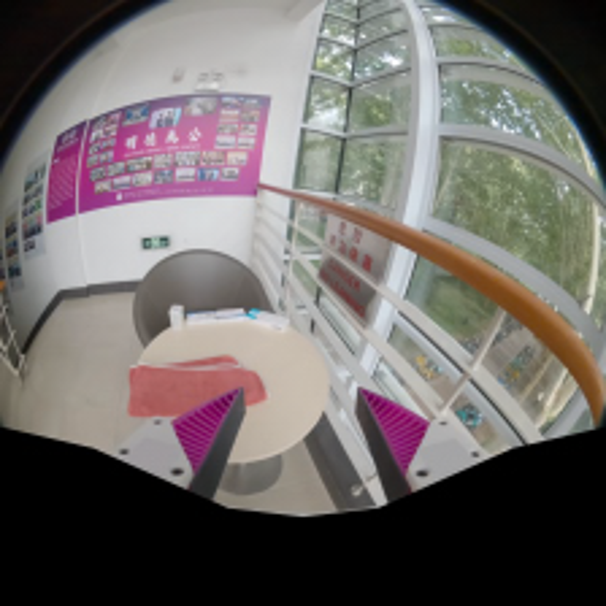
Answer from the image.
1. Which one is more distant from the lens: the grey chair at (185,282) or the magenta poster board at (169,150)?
the magenta poster board
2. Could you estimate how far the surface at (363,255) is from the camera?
around 0.74 meters
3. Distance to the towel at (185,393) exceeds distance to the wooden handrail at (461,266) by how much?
around 0.14 meters
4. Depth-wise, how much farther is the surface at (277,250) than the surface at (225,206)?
around 0.42 meters
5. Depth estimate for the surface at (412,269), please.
around 1.81 meters
